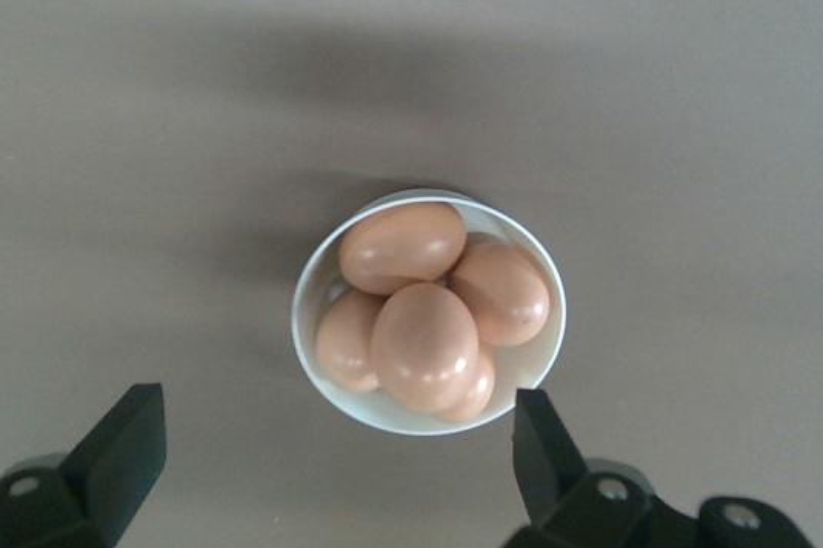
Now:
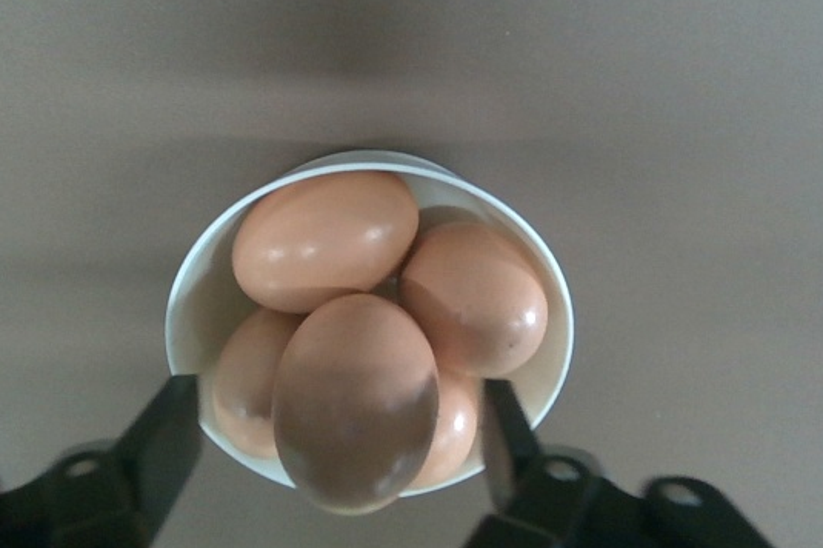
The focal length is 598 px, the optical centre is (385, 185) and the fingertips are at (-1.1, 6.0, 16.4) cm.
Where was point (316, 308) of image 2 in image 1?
[396, 291]
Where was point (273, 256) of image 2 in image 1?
[366, 255]
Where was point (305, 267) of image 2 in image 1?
[388, 263]
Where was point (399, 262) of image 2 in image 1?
[452, 264]
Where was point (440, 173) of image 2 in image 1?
[483, 206]
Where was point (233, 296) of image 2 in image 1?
[330, 283]
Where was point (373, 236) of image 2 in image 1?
[436, 246]
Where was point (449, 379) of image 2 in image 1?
[483, 346]
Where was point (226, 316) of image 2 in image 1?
[326, 296]
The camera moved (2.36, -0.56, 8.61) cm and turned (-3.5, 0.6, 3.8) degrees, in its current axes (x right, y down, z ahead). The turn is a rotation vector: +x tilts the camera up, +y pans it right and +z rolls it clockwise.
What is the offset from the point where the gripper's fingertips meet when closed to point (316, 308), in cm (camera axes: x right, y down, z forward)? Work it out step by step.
In image 1: (396, 291)
Lens distortion: small
With the camera's turn undone = (396, 291) rotated by (3.5, -0.6, -3.8) degrees = (395, 253)
Disparity in x = 395 - 316 = 79 px
Pixels from centre = 395 - 385 = 10 px
Depth = (focal length × move right - pixels from centre × move ahead) / disparity = (598 × 2.36 - 10 × 8.61) / 79 = (1411.28 - 86.1) / 79 = 1325.18 / 79 = 16.8 cm
Right of the camera = (x - centre x) × depth / focal length = (316 - 385) × 16.8 / 598 = -1.9 cm
Down from the camera = (y - centre y) × depth / focal length = (308 - 185) × 16.8 / 598 = 3.5 cm
From the fingertips = (right, down, depth) - fingertips = (-1.9, 3.5, 16.8) - (-1.1, 6.0, 16.4) = (-0.8, -2.5, 0.4) cm
Between the fingers? no
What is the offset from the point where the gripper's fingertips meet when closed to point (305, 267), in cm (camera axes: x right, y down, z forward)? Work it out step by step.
In image 1: (388, 263)
Lens distortion: small
With the camera's turn undone = (388, 263) rotated by (3.5, -0.6, -3.8) degrees = (386, 226)
Disparity in x = 386 - 305 = 81 px
Pixels from centre = 386 - 385 = 1 px
Depth = (focal length × move right - pixels from centre × move ahead) / disparity = (598 × 2.36 - 1 × 8.61) / 81 = (1411.28 - 8.61) / 81 = 1402.67 / 81 = 17.3 cm
Right of the camera = (x - centre x) × depth / focal length = (305 - 385) × 17.3 / 598 = -2.3 cm
Down from the camera = (y - centre y) × depth / focal length = (267 - 185) × 17.3 / 598 = 2.4 cm
From the fingertips = (right, down, depth) - fingertips = (-2.3, 2.4, 17.3) - (-1.1, 6.0, 16.4) = (-1.2, -3.6, 0.9) cm
Between the fingers? no
